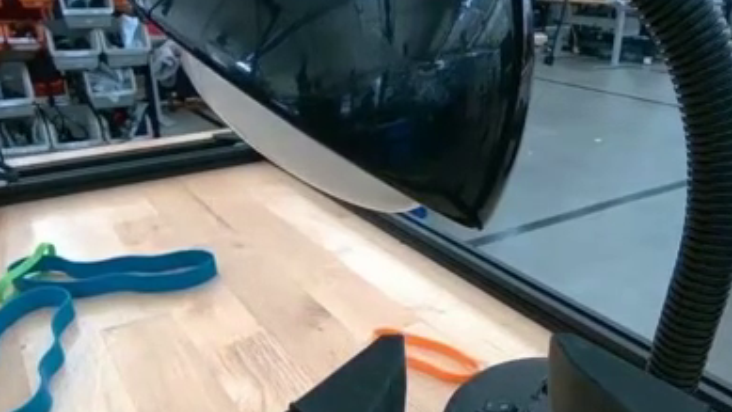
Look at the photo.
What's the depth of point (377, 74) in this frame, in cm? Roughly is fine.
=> 17 cm.
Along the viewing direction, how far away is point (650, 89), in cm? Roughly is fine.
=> 504 cm.
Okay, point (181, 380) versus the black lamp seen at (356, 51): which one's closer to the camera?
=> The black lamp seen at (356, 51).
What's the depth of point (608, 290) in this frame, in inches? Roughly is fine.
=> 82 in.
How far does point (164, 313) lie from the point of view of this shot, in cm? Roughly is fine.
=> 44 cm.
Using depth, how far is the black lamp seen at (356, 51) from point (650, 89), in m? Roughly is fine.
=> 5.52 m.
